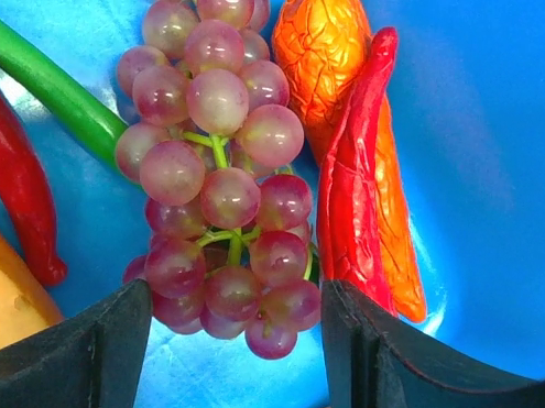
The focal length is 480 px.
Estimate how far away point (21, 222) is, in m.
0.15
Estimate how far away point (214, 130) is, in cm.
13.5
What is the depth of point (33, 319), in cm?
14.2
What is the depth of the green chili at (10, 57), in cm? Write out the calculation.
Real size ≈ 1.1 cm
Opposite edges: (1, 68), (26, 40)
Apparent size = √((26 - 1)² + (68 - 40)²) = 38 px
Distance from the camera = focal length × real size / apparent size = 480 × 1.1 / 38 = 13.9 cm
